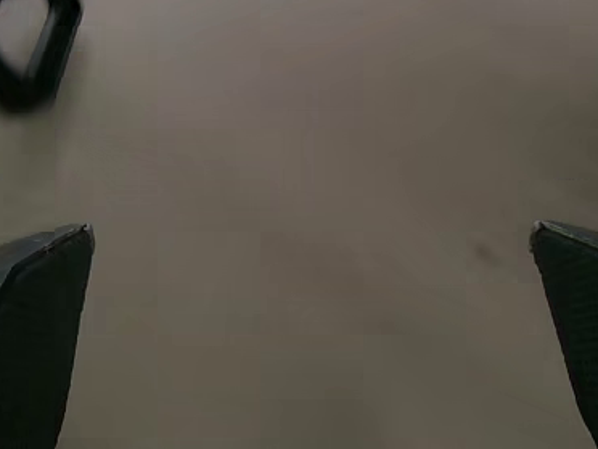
Out of point <8, 346> and point <69, 362>, which one is the farther away? Answer in JSON.
Answer: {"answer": "point <69, 362>"}
Is point <39, 108> farther from the camera than point <71, 329>? Answer in JSON.
Answer: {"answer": true}
Along the viewing direction, how far away is point <587, 293> (cm)? Answer in JSON.
Answer: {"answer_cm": 9.0}
depth of point <45, 295>
Give it in cm. Answer in JSON.
Answer: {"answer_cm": 8.0}
How far away does point <81, 53> sit from the point where this was shot (cm)? Answer in JSON.
Answer: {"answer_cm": 23.4}
Please give distance of point <8, 346> from point <587, 293>. Give it in cm. Answer in JSON.
Answer: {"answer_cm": 7.5}
